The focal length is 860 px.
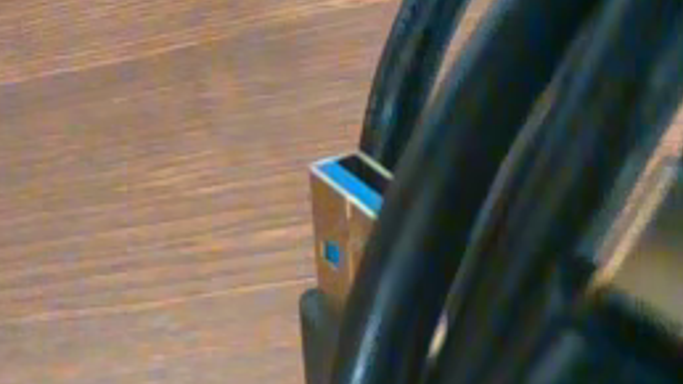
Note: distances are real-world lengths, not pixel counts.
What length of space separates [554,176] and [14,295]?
1.156 feet

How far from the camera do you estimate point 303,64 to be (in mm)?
355

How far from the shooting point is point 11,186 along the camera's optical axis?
0.375 m

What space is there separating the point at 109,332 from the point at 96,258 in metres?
0.032

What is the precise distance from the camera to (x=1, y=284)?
1.225ft

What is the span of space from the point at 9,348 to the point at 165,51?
14.3 cm

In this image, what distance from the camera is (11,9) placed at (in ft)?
1.243

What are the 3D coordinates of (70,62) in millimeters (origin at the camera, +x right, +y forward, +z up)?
(-115, 373, 55)

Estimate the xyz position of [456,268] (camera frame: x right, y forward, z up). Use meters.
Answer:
(0.009, 0.066, -0.006)

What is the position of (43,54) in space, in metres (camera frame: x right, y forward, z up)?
(-0.127, 0.375, 0.059)

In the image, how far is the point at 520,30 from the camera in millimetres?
61

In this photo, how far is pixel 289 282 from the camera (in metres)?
0.351

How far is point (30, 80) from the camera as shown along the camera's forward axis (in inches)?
14.79

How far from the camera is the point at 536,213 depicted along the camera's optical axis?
5.9cm

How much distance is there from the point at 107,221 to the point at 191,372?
73mm

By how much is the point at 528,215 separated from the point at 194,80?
1.036ft

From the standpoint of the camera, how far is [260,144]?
0.356m
